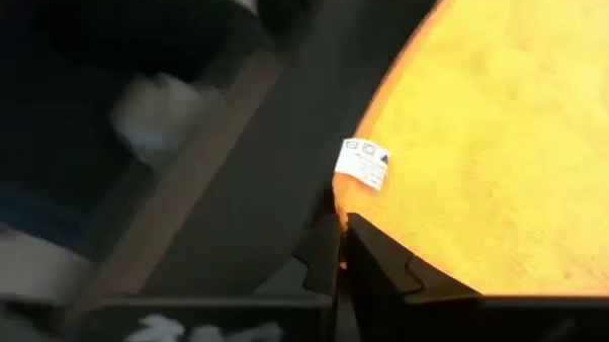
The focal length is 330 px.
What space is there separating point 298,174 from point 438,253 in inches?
2.87

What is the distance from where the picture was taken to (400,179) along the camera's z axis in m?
0.15

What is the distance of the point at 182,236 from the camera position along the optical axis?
0.485 feet

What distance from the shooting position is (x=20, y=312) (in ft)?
0.45

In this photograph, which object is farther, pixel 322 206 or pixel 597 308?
pixel 322 206

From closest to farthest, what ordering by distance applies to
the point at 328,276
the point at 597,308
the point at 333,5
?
the point at 597,308, the point at 328,276, the point at 333,5

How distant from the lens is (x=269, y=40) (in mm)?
198

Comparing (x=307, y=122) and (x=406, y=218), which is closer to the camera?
(x=406, y=218)

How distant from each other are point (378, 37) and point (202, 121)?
12.0 cm

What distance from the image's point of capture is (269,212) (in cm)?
15.5

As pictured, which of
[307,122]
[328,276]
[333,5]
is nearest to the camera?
[328,276]

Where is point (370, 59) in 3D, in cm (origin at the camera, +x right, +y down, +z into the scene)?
(4.0, -6.7, 19.7)

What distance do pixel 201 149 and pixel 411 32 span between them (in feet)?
0.49

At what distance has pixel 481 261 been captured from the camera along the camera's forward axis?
0.14 metres

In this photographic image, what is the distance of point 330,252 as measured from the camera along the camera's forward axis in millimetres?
75

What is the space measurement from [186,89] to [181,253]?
90 millimetres

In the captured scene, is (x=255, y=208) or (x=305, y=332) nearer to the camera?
(x=305, y=332)

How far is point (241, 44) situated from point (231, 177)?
0.09 metres

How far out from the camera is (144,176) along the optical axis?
161mm

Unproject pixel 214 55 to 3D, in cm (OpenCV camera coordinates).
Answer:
(-5.2, -6.7, 19.2)

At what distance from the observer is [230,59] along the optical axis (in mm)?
191

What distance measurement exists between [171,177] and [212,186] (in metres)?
0.02

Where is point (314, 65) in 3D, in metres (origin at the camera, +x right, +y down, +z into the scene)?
(0.006, -0.062, 0.192)
